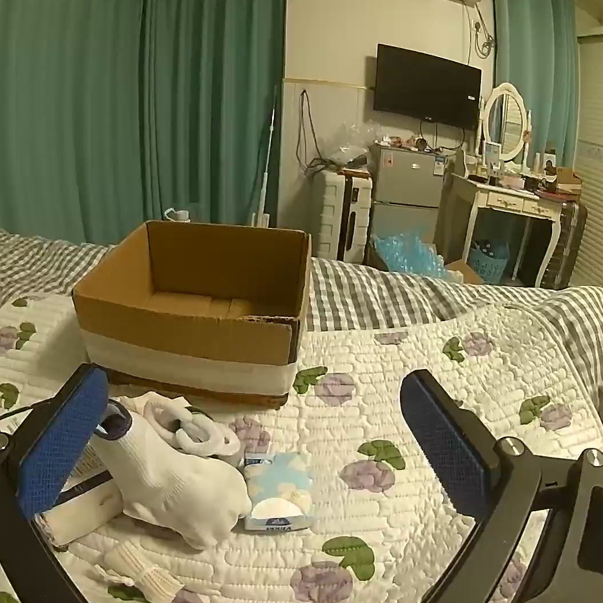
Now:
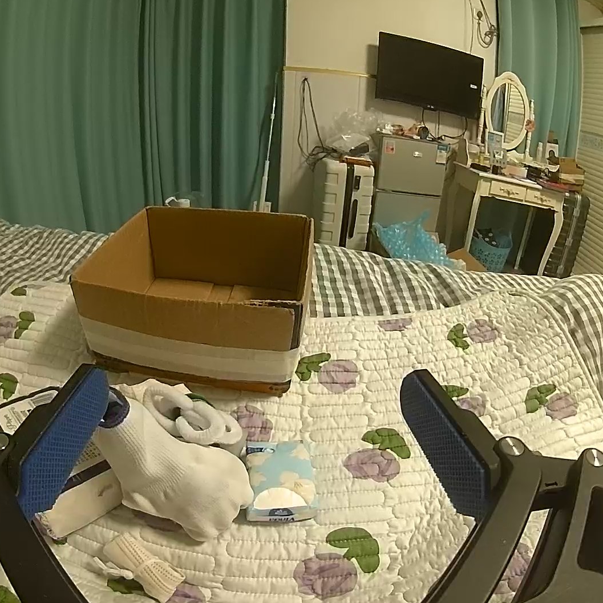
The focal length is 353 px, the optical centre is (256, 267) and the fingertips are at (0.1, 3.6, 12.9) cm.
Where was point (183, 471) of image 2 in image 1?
[183, 482]
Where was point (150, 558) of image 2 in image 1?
[150, 566]
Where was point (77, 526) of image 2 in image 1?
[78, 534]
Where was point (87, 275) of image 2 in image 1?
[89, 289]
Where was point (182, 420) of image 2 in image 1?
[182, 432]
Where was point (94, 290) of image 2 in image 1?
[96, 304]
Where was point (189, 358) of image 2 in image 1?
[189, 371]
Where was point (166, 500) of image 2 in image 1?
[166, 509]
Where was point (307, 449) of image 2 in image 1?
[304, 461]
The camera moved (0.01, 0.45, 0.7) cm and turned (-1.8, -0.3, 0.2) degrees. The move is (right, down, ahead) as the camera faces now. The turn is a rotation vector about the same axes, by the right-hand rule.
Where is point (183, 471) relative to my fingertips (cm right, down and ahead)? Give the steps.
Match in image 1: (183, 482)
Lens distortion: too large to triangulate
Depth by eye ≈ 18.6 cm
Right of the camera ≈ -4.4 cm
Down from the camera ≈ 12.5 cm
From the fingertips = (right, down, depth) − fingertips = (-4.4, 12.5, 18.6) − (0.1, 3.6, 12.9) = (-4.5, 8.9, 5.7) cm
Is that point where the fingertips would close? no
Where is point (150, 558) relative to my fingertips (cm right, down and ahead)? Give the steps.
Match in image 1: (150, 566)
Lens distortion: too large to triangulate
Depth by eye ≈ 16.5 cm
Right of the camera ≈ -7.0 cm
Down from the camera ≈ 19.3 cm
From the fingertips = (right, down, depth) − fingertips = (-7.0, 19.3, 16.5) − (0.1, 3.6, 12.9) = (-7.1, 15.7, 3.6) cm
Is that point where the fingertips would close? no
